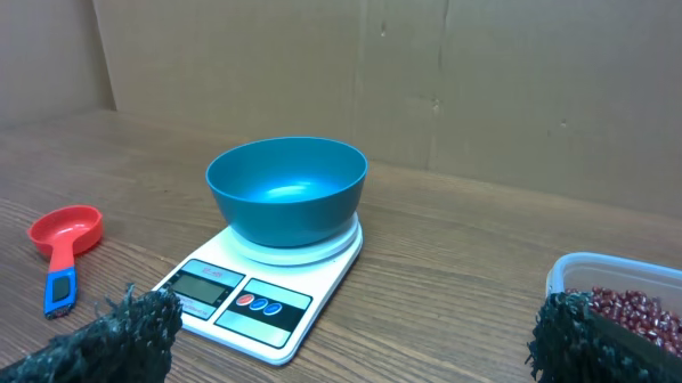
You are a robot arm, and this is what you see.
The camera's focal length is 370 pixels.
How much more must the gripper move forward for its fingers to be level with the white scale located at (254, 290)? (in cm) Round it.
about 19cm
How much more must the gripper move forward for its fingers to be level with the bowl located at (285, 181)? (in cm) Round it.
about 36cm
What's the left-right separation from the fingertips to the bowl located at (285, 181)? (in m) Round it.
left by 0.10m
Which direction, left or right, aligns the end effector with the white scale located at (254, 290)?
left
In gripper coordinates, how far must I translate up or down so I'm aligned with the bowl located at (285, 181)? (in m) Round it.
down by 0.13m
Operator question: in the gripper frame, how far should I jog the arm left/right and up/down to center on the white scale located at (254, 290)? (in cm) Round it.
left by 10cm; down by 17cm
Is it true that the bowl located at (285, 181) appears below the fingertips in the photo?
no
